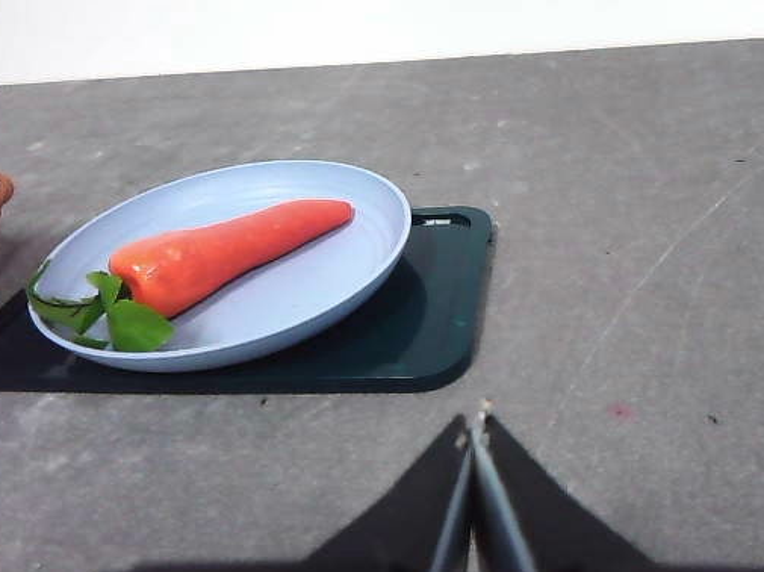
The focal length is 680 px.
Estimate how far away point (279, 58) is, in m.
0.764
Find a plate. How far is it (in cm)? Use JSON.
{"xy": [285, 301], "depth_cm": 36.4}
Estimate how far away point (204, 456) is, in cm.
28.9
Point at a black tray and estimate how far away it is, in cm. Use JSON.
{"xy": [409, 339], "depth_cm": 33.0}
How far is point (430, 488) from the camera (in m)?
0.097
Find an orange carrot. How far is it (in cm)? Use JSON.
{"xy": [170, 271], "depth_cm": 33.9}
